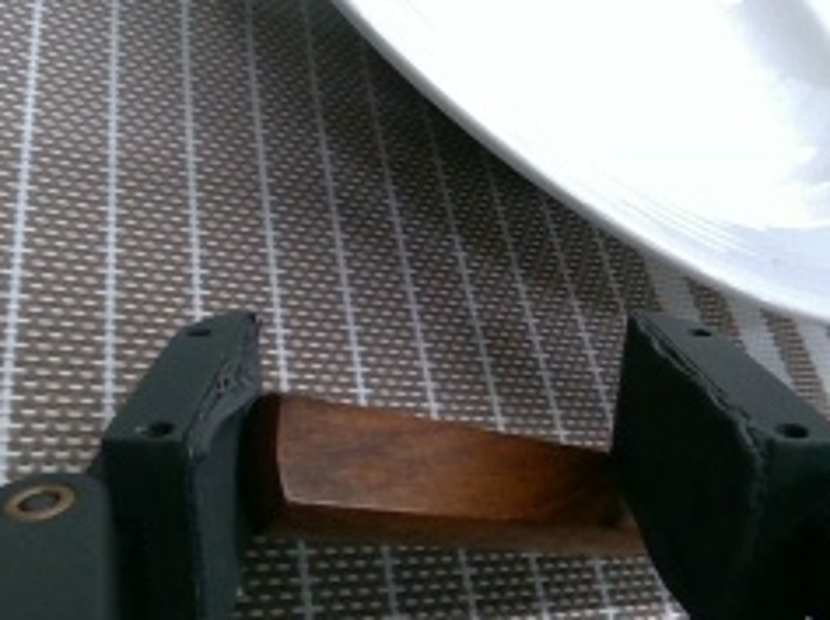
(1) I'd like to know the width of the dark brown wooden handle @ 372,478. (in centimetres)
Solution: 1.6 centimetres
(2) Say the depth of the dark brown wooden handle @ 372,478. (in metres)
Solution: The camera is 0.090 metres from the dark brown wooden handle @ 372,478.
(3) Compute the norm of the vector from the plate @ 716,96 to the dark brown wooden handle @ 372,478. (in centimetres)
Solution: Roughly 17.4 centimetres in a straight line.
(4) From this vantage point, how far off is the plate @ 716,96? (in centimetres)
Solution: 20.7 centimetres.
